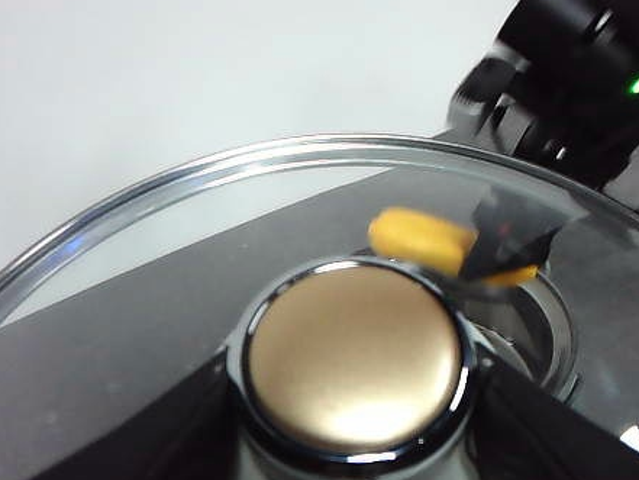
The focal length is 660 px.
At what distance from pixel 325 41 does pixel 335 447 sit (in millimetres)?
806

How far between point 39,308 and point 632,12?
72.9cm

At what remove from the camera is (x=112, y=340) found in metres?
0.767

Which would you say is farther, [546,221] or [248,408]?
[546,221]

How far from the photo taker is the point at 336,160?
228mm

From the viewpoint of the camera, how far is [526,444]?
0.301 feet

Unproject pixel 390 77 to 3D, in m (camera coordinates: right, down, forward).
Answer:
(0.102, -0.234, 0.942)

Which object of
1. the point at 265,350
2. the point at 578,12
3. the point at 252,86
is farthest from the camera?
the point at 252,86

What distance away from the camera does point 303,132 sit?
945mm

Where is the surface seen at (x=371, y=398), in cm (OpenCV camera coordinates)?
(0.8, 2.4, 10.2)

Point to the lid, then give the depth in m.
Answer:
(68,263), 0.199 m

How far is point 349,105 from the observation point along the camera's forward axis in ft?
3.062

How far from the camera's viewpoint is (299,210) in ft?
3.050

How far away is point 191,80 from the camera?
2.575ft

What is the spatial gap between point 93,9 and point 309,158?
55.1 centimetres

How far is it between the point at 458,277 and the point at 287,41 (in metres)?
0.547

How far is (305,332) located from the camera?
0.110 m

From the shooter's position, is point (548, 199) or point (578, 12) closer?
point (548, 199)
